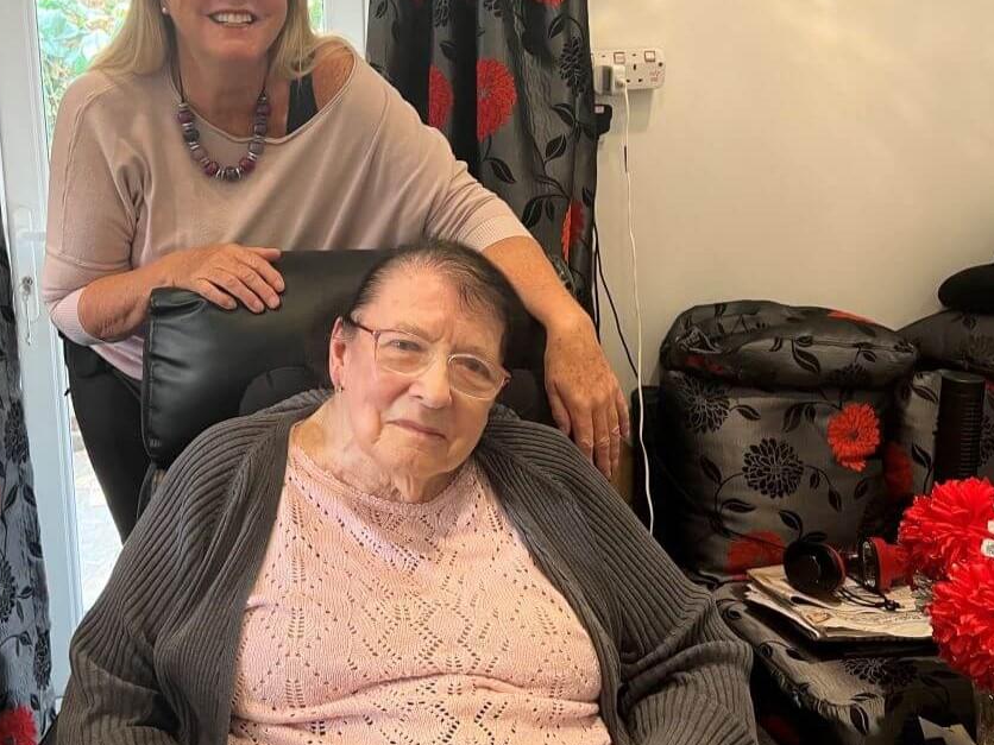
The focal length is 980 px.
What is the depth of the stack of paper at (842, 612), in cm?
159.2
